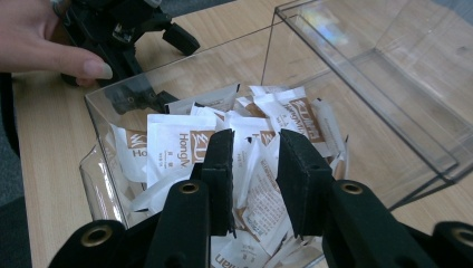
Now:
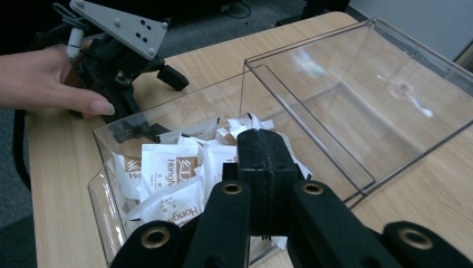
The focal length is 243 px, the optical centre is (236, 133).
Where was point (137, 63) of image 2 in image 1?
[139, 12]
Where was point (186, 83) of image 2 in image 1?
[197, 45]
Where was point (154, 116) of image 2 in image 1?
[160, 81]
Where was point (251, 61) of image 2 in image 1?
[284, 10]
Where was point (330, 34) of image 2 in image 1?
out of view
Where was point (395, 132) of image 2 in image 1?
[441, 104]
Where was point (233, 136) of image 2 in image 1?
[257, 107]
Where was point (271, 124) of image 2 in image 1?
[302, 92]
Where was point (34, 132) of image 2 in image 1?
[22, 102]
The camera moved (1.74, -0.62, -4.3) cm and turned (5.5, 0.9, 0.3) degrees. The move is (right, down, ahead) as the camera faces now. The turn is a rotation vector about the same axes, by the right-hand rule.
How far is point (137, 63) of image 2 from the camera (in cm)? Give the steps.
In image 1: (139, 12)
Lens distortion: small
With the camera's turn undone = (139, 12) rotated by (-5.5, -0.9, -0.3) degrees = (138, 40)
Disparity in y = 40 - 63 = -23 px
Pixels from centre = 40 - 133 = -93 px
Depth = (focal length * move down - pixels from centre * move ahead) / disparity = (243 * (-0.62) - (-93) * (-4.3)) / (-23) = (-150.66 - 399.9) / (-23) = -550.56 / (-23) = 23.9 cm
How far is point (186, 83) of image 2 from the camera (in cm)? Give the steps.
In image 1: (197, 45)
Lens distortion: small
With the camera's turn undone = (197, 45) rotated by (-5.5, -0.9, -0.3) degrees = (194, 71)
Disparity in y = 71 - 83 = -12 px
Pixels from centre = 71 - 133 = -62 px
Depth = (focal length * move down - pixels from centre * move ahead) / disparity = (243 * (-0.62) - (-62) * (-4.3)) / (-12) = (-150.66 - 266.6) / (-12) = -417.26 / (-12) = 34.8 cm
